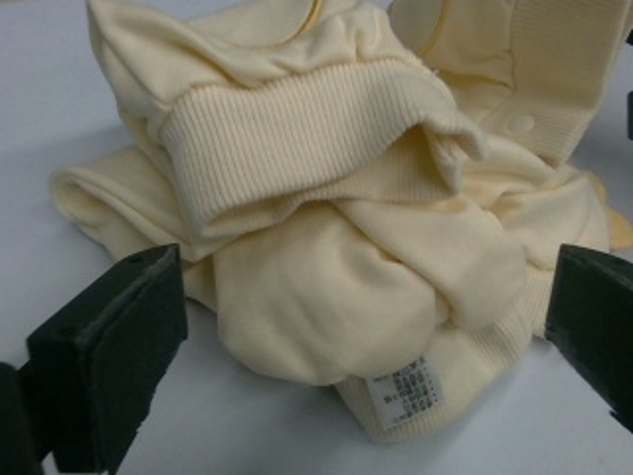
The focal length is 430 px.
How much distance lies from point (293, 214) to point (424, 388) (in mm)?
62

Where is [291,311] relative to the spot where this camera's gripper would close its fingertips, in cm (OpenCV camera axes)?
(-1.9, 1.2, 0.2)

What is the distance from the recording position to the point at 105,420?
0.213 feet

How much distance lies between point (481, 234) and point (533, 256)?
56 mm

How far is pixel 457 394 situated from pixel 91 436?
0.103 meters

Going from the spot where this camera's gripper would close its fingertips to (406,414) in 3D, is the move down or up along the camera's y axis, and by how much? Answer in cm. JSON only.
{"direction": "down", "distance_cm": 4.3}

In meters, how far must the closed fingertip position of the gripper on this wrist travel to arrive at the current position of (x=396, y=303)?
0.014

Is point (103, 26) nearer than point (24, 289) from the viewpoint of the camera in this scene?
Yes

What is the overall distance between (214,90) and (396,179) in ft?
0.175

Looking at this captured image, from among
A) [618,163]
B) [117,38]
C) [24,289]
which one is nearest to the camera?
[117,38]

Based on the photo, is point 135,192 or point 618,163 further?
point 618,163

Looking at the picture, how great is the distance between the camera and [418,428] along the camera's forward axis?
0.124 meters

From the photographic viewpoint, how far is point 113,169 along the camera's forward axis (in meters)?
0.135

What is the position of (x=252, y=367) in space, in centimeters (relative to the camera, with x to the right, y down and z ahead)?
(-1.8, 3.6, 12.0)

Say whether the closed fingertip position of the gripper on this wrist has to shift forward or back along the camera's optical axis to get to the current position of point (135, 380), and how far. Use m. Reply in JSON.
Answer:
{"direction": "back", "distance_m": 0.039}

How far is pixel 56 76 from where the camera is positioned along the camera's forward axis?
0.200 m

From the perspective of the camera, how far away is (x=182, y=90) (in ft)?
0.356

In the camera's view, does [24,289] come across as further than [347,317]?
Yes

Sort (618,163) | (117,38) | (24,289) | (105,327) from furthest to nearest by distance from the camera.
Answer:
(618,163), (24,289), (117,38), (105,327)

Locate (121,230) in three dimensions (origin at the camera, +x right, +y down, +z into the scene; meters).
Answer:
(-0.060, -0.002, 0.135)

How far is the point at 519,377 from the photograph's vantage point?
157mm

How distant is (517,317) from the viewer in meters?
0.138

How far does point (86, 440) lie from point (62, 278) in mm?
93

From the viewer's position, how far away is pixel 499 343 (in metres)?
0.138

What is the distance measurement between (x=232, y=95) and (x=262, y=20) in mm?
38

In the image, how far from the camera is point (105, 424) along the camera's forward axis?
0.065 meters

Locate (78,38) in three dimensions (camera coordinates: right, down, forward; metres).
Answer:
(-0.121, -0.102, 0.221)
